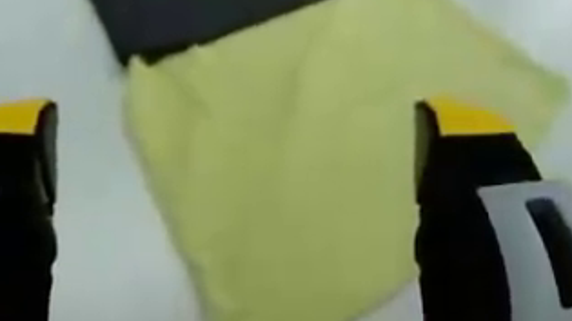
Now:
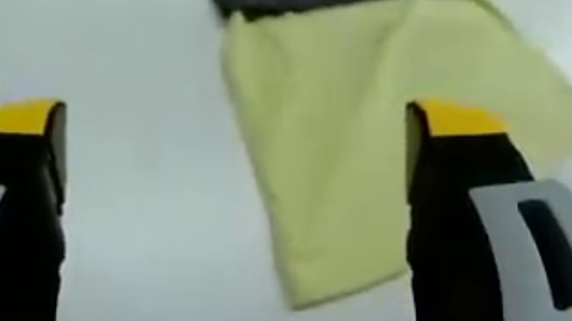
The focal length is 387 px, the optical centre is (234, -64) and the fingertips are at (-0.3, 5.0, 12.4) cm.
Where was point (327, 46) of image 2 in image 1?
[241, 75]
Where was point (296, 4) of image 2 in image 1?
[202, 34]
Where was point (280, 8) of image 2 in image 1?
[184, 42]
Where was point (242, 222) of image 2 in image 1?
[165, 293]
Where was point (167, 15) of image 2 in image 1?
[68, 71]
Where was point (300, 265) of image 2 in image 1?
out of view
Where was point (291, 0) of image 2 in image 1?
[196, 31]
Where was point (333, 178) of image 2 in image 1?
[257, 228]
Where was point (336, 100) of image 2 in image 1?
[254, 138]
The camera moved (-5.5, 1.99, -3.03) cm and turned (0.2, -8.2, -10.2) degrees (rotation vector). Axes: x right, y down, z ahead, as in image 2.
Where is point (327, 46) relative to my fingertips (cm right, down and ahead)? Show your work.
In image 1: (241, 75)
Lens distortion: too large to triangulate
Depth ≈ 32.3 cm
Right of the camera ≈ 8.1 cm
Down from the camera ≈ 9.6 cm
From the fingertips = (right, down, depth) - fingertips = (8.1, 9.6, 32.3) - (-0.3, 5.0, 12.4) = (8.4, 4.6, 19.9) cm
Between the fingers? no
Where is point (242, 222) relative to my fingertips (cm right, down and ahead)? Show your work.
In image 1: (165, 293)
Lens distortion: too large to triangulate
Depth ≈ 17.9 cm
Right of the camera ≈ 0.4 cm
Down from the camera ≈ 16.5 cm
From the fingertips = (right, down, depth) - fingertips = (0.4, 16.5, 17.9) - (-0.3, 5.0, 12.4) = (0.7, 11.5, 5.5) cm
Between the fingers? no
